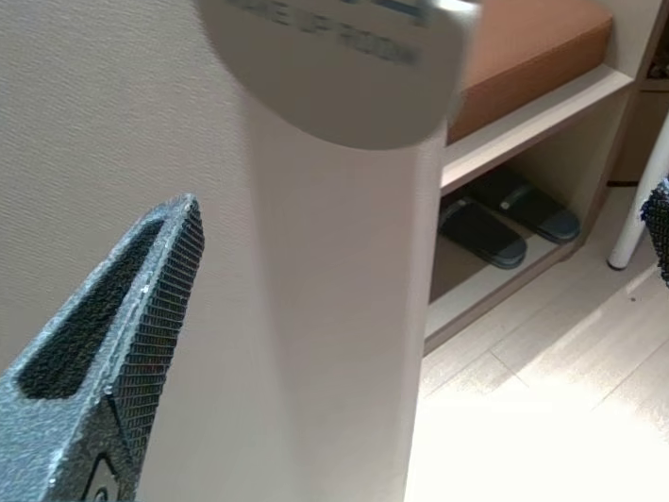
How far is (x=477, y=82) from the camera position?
79.6 cm

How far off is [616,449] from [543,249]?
1.259 ft

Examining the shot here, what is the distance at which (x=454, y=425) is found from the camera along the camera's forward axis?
1.020 metres

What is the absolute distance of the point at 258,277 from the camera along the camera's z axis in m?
0.333

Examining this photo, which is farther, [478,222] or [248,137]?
[478,222]

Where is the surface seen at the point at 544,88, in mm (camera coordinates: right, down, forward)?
(319, -245, 901)

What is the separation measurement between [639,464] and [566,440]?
0.386 ft

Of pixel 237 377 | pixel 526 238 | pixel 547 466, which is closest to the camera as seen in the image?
pixel 237 377

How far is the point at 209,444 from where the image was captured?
41.1cm

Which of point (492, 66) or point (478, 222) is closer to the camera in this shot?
point (492, 66)

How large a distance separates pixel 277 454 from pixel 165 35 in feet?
1.124

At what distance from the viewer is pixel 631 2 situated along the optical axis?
87.8 cm

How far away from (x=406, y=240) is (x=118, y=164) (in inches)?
7.76

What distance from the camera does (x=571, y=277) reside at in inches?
47.38

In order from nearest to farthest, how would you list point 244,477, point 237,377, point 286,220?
point 286,220 < point 237,377 < point 244,477

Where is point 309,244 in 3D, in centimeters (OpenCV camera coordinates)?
(-1.3, -0.3, 33.9)

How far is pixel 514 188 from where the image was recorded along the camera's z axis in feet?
4.063

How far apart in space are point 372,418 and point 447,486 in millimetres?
501

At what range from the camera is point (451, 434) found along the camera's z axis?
3.316 feet

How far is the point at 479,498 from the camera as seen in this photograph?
0.942 meters

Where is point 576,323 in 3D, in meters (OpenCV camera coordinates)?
(0.459, 0.137, 1.137)

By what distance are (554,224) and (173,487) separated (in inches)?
37.56

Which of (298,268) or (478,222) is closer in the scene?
(298,268)
